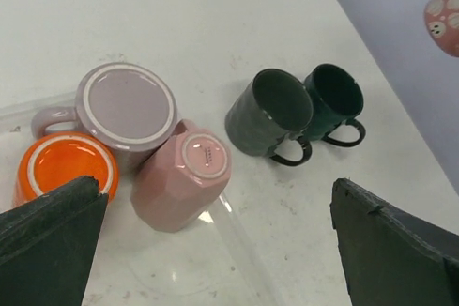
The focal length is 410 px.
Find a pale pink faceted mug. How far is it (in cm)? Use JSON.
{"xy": [182, 177], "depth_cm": 37.0}
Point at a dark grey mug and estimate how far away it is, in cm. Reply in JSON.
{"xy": [267, 116], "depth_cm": 47.8}
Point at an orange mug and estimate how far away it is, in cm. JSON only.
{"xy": [66, 156], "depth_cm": 35.3}
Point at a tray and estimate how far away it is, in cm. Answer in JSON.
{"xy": [182, 303], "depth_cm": 42.4}
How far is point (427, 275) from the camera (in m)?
0.076
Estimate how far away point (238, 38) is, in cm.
65.1
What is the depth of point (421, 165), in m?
0.716
